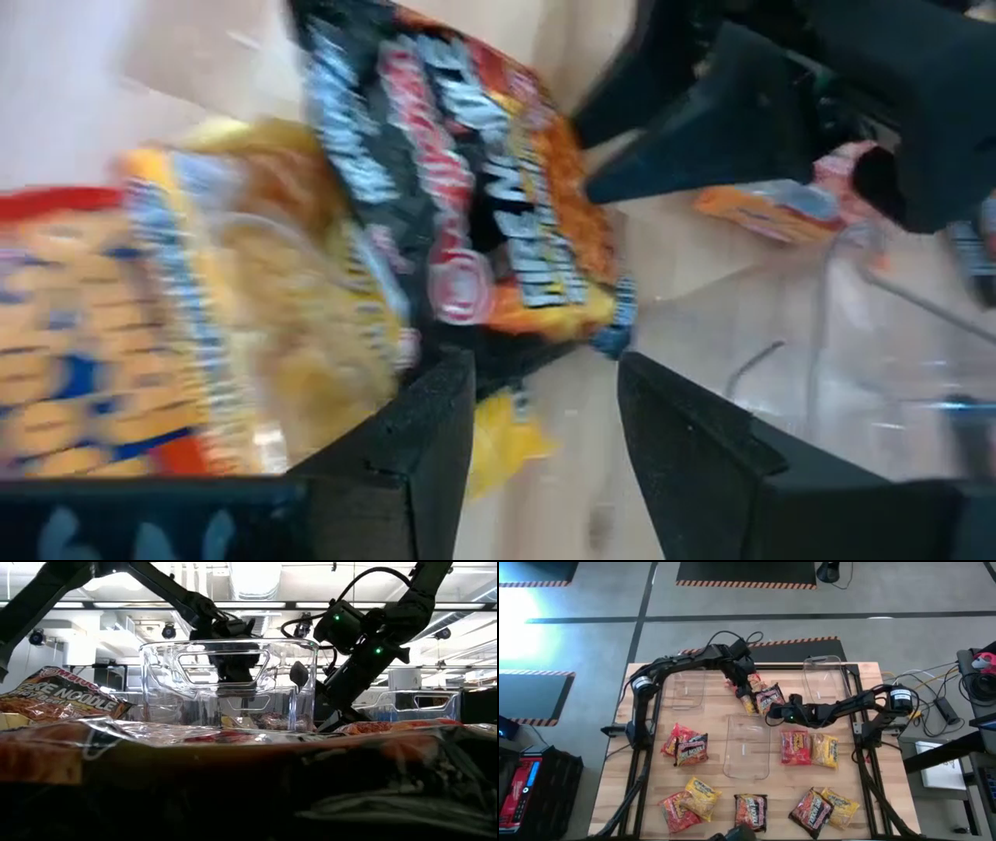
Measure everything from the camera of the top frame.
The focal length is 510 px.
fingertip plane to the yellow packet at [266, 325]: 2.4 centimetres
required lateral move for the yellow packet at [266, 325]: left
